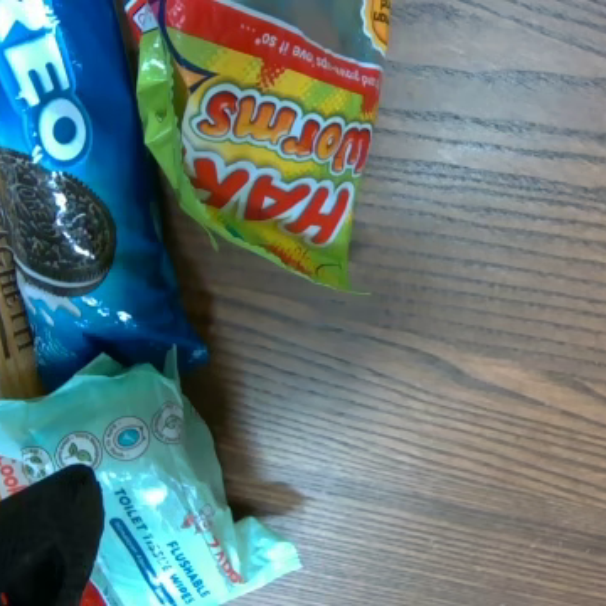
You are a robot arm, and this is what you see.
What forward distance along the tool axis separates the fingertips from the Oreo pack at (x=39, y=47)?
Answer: About 0.098 m along the axis.
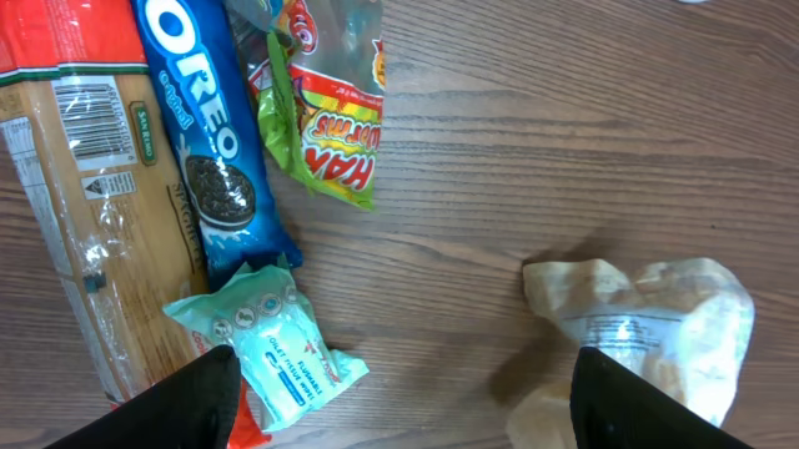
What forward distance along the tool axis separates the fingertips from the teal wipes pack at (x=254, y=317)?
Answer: About 0.118 m along the axis.
